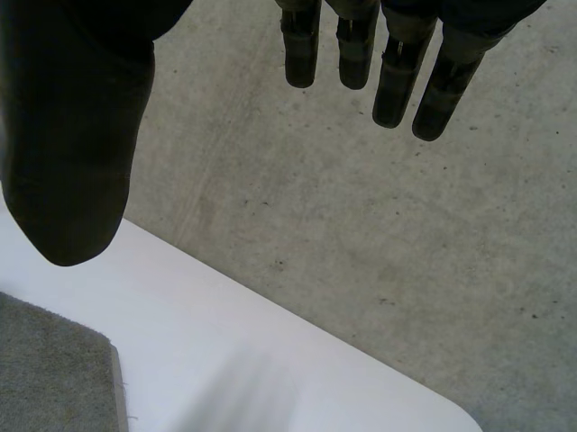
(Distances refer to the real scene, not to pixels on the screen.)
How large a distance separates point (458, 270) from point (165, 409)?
1.678 feet

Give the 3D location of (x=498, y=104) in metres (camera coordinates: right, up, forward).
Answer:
(0.348, 0.177, 0.576)

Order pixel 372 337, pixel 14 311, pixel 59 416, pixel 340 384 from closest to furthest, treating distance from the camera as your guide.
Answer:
1. pixel 59 416
2. pixel 14 311
3. pixel 340 384
4. pixel 372 337

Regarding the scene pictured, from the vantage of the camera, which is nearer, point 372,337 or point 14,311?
point 14,311

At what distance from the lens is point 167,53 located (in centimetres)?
68.4

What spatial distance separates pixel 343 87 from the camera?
62.2 cm

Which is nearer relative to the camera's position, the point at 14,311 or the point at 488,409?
the point at 14,311

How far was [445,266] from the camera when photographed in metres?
0.62

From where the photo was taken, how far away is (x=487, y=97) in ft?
1.90

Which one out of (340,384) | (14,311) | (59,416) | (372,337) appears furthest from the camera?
(372,337)

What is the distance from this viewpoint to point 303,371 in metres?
0.53

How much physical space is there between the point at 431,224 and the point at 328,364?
0.30m

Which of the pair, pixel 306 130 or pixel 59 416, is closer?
pixel 59 416

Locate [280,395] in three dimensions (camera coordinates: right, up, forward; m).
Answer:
(-0.006, -0.234, 0.452)

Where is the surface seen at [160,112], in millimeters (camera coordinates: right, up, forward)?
(-248, 201, 702)

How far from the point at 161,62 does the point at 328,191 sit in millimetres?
411

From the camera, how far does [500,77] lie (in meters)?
0.57

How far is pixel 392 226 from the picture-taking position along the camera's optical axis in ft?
2.08

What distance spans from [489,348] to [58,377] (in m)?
0.66

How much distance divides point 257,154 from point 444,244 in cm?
37.5

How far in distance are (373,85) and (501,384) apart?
578mm

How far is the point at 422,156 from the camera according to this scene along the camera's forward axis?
611mm

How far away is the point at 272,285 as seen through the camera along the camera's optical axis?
696 millimetres
